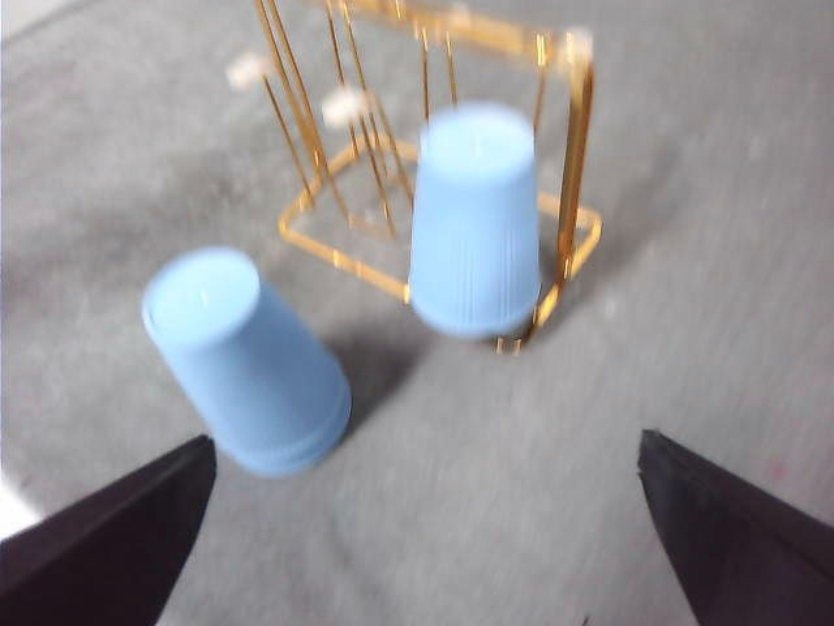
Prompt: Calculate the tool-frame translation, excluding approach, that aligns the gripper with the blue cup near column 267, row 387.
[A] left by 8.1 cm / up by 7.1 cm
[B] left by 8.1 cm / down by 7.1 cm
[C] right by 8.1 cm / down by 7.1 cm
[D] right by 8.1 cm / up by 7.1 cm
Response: [B]

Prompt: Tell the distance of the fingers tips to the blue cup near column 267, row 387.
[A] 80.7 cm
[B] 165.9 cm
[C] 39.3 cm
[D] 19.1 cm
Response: [D]

